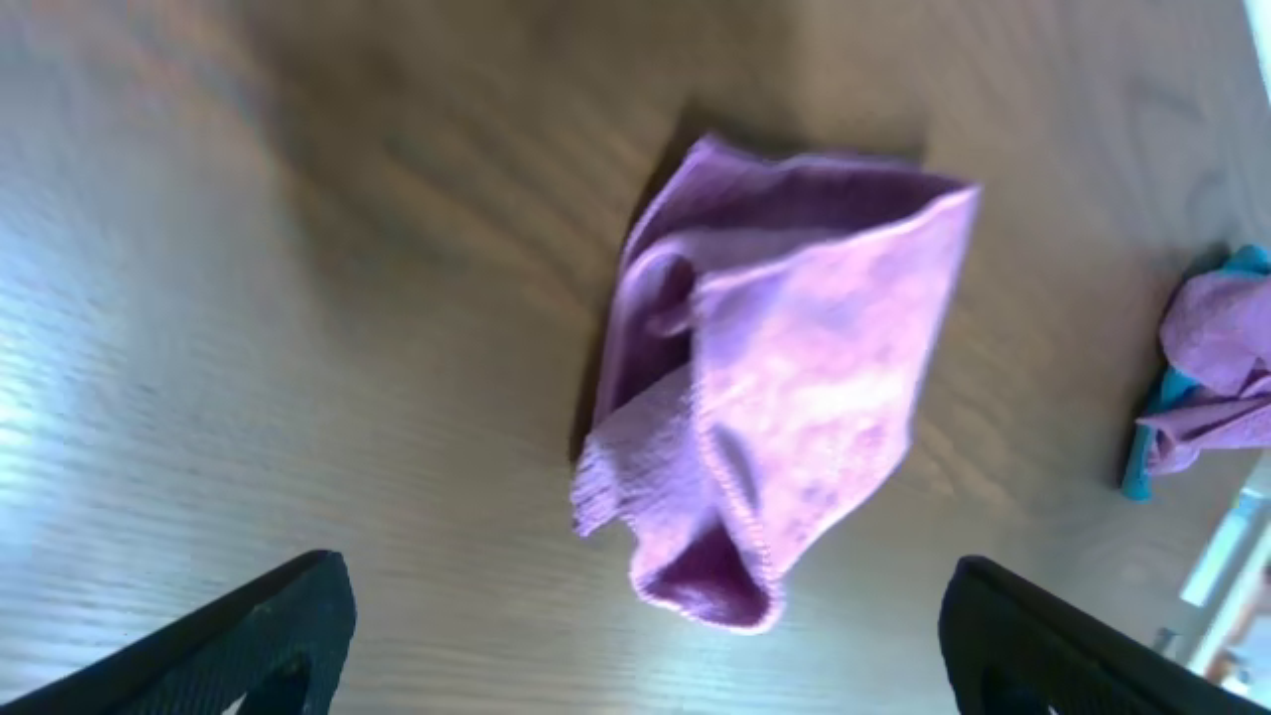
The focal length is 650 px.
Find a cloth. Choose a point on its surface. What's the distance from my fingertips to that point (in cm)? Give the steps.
Where the fingertips would meet: pixel (633, 587), depth ≈ 9.5 cm
Cloth: pixel (797, 378), depth ≈ 20.4 cm
Forward = object depth - fingertip depth = 20.4 - 9.5 = 10.9 cm
Right of the fingertips ≈ 5.1 cm
Down from the fingertips ≈ -2.8 cm
Total distance = √(forward² + right² + down²) = √(10.9² + 5.1² + (-2.8)²) = 12.4 cm
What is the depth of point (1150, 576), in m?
0.693
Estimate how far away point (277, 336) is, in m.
0.169
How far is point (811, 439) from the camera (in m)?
0.223
